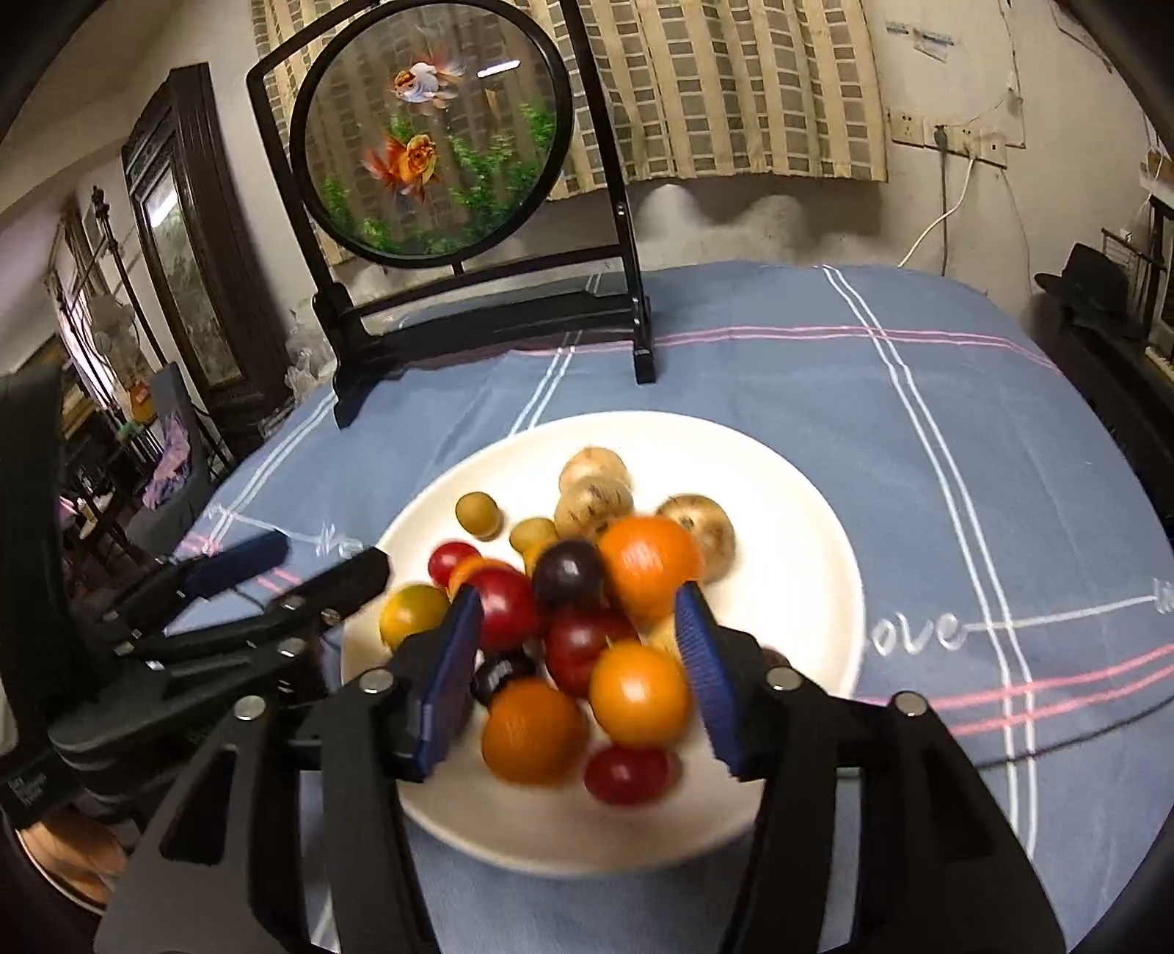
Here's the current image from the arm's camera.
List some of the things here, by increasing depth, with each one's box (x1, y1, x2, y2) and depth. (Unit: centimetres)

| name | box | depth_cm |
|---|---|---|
| orange fruit | [588, 641, 692, 749] | 13.6 |
| red cherry tomato | [584, 746, 681, 806] | 13.7 |
| orange fruit | [481, 677, 589, 787] | 14.2 |
| orange fruit | [598, 515, 704, 626] | 16.8 |
| red cherry tomato | [466, 567, 546, 654] | 16.8 |
| red cherry tomato | [545, 605, 638, 698] | 17.0 |
| white plate | [342, 412, 864, 876] | 19.4 |
| brown potato | [656, 494, 736, 583] | 20.8 |
| orange fruit | [448, 555, 518, 600] | 21.2 |
| brown potato | [554, 476, 633, 542] | 21.8 |
| red cherry tomato | [427, 540, 480, 589] | 23.2 |
| brown potato | [558, 447, 631, 494] | 25.9 |

